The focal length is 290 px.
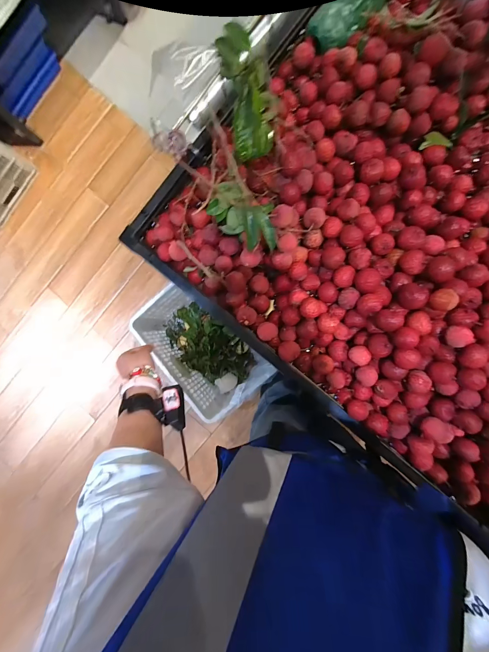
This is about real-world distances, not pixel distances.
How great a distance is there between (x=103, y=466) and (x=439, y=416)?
18.13 inches

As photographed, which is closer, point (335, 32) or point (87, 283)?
point (335, 32)

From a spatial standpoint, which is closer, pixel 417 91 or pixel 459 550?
pixel 459 550

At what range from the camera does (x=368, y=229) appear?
43.5 cm

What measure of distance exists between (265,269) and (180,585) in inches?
17.21

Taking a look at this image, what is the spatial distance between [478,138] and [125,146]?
1255 mm

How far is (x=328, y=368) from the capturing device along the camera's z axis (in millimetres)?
468

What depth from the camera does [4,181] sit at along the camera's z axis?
1199mm

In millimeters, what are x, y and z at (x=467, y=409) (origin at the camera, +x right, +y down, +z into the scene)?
(326, 123, 423)

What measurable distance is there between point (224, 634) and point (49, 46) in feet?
5.822

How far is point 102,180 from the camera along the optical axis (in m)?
1.252

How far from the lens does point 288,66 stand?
48.7 cm

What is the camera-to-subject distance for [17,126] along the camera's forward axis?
1.175 metres

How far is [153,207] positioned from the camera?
1.657 feet

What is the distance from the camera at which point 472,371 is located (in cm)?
40.2

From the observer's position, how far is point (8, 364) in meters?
1.316

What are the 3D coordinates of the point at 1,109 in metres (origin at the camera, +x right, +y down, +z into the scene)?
(-0.918, -0.817, 1.090)

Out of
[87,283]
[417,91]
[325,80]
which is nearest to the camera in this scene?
[417,91]

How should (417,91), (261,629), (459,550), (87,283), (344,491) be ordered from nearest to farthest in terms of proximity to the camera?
(261,629)
(459,550)
(344,491)
(417,91)
(87,283)

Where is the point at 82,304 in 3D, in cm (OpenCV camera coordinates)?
(-71.3, -9.4, 127.3)

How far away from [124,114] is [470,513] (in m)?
1.635

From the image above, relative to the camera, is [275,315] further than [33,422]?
No

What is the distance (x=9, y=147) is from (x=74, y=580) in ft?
5.090
